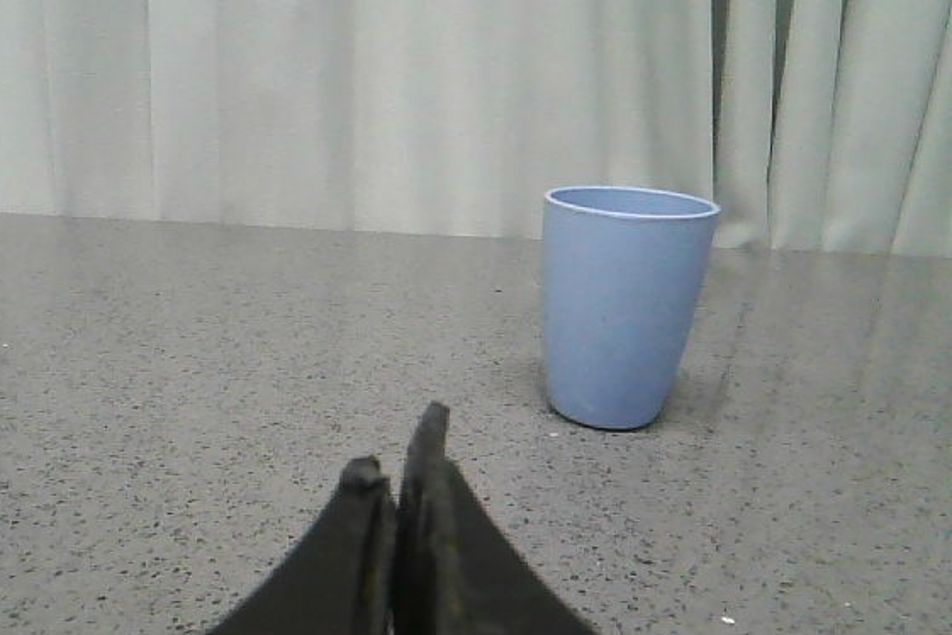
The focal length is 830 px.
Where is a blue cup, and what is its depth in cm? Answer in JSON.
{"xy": [628, 304], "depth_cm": 36.5}
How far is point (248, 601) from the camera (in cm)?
8.0
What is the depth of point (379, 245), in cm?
74.6
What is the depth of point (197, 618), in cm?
25.4
